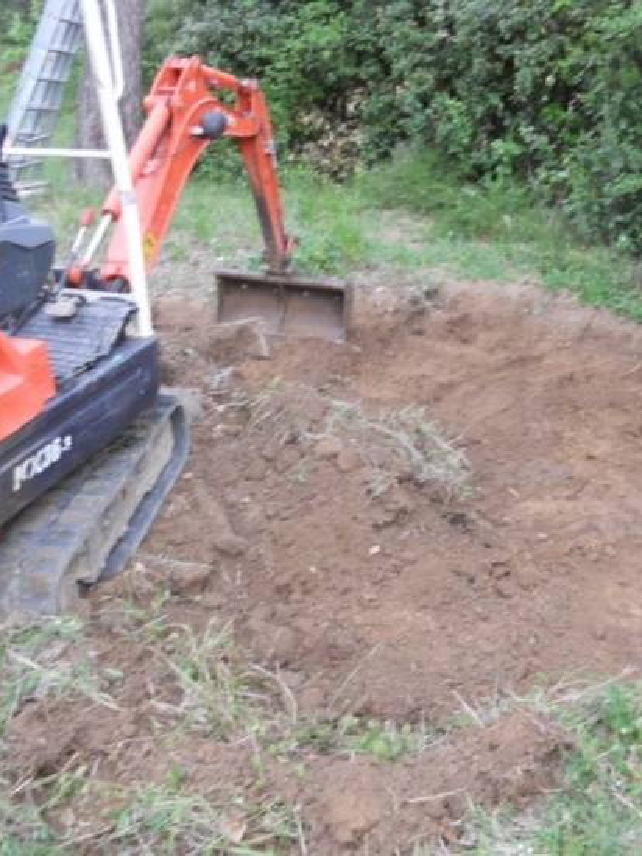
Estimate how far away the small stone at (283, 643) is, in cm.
351.8
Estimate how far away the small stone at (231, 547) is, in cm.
393.0
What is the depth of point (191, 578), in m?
3.70
